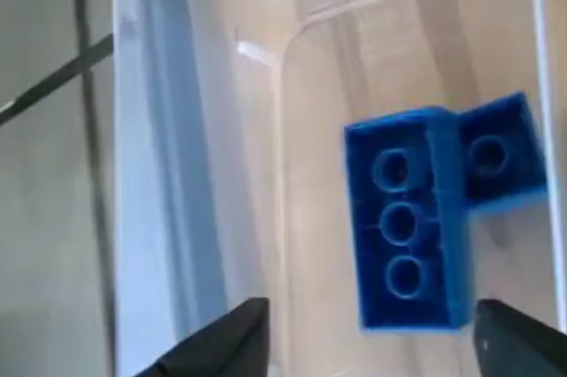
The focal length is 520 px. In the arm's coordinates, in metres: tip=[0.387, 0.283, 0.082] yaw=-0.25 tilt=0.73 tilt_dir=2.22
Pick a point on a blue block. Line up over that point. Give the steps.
Blue block: pixel (429, 261)
Spot straight below the gripper: (464, 311)
Gap right in the image: about -0.009 m
Gap up in the image: about 0.014 m
Image right, in the arm's axes = (cos(yaw), sin(yaw)) = (cos(-0.25), sin(-0.25)) = (0.969, -0.247)
Image up, in the arm's axes = (-sin(yaw), cos(yaw)) = (0.247, 0.969)
Move = gap right * image right + gap up * image up = -0.009 * (0.969, -0.247) + 0.014 * (0.247, 0.969) = (-0.005, 0.016) m
Goal = tip + move = (0.387, 0.283) + (-0.005, 0.016) = (0.382, 0.299) m
Distance to move = sqrt((-0.005)^2 + 0.016^2) = 0.017 m
Lined up before the move (within 0.02 m)? 0.017 < 0.02, so yes
